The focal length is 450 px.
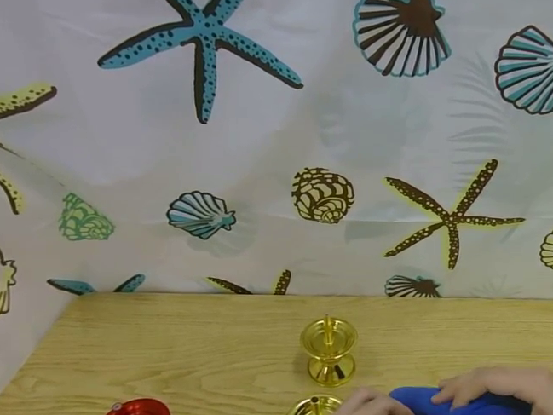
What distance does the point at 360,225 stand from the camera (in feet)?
2.03

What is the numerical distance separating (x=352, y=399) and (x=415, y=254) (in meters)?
0.32

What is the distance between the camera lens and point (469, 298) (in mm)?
680

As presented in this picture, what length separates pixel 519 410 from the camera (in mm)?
320

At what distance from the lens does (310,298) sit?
0.74 m

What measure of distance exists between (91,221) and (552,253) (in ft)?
2.20

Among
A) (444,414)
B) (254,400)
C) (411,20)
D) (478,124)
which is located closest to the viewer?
(444,414)

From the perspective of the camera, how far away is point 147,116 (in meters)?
0.56

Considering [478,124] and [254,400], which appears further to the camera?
[254,400]

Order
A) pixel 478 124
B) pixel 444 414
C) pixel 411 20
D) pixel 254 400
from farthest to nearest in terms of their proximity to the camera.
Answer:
1. pixel 254 400
2. pixel 478 124
3. pixel 411 20
4. pixel 444 414

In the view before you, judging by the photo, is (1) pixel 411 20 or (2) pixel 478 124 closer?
(1) pixel 411 20

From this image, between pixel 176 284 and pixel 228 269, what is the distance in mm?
105

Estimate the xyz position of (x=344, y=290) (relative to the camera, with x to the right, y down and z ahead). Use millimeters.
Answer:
(110, 151, 731)

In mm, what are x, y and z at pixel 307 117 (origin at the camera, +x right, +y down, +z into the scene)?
(36, -111, 517)

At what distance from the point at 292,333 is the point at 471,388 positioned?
372 mm

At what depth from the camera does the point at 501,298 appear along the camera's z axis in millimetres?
673

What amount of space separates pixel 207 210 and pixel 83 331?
0.29m

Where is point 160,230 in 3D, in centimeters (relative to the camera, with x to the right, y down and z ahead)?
(-15.8, 3.8, 70.2)

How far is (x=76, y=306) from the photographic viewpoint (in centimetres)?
81.2

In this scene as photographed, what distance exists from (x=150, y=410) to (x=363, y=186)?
36.5cm

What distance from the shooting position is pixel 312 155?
55.1cm

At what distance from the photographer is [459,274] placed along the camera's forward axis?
2.122 ft

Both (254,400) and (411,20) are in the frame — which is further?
(254,400)
